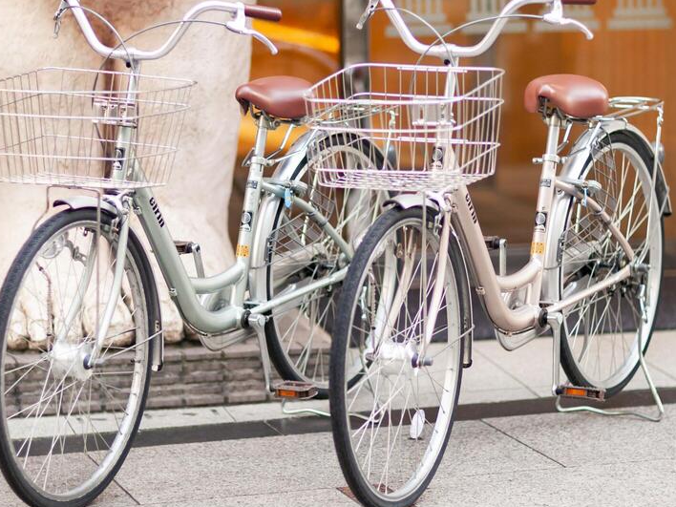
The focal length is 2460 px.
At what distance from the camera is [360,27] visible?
6.04 m

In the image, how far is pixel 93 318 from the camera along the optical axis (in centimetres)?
610

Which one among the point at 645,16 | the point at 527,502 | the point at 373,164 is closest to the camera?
the point at 527,502

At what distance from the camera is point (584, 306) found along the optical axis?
745 cm

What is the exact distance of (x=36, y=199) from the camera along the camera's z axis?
7.86 m

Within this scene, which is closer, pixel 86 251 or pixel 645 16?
pixel 86 251

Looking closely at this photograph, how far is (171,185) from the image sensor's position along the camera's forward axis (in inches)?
312

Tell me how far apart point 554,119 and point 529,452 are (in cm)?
95

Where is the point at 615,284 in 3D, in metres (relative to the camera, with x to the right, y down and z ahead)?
(0.85, 0.09, 7.54)

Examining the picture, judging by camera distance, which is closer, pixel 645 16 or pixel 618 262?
pixel 618 262

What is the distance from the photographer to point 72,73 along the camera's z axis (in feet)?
25.3

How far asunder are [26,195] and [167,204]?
454mm

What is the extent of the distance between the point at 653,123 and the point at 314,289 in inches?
160

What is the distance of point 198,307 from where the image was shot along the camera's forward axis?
652 centimetres

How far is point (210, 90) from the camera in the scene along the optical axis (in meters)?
7.79

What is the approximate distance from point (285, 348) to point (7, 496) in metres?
1.35

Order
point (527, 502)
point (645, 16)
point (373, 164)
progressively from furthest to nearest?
point (645, 16) > point (373, 164) > point (527, 502)

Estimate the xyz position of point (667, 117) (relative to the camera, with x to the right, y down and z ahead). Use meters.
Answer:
(1.46, -0.60, 10.88)

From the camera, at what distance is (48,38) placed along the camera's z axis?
297 inches

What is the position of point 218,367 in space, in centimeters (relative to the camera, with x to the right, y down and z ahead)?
(-38, 36, 777)

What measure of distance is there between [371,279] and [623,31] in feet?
15.5

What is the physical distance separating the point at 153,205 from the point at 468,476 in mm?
1147

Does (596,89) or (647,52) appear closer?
(596,89)
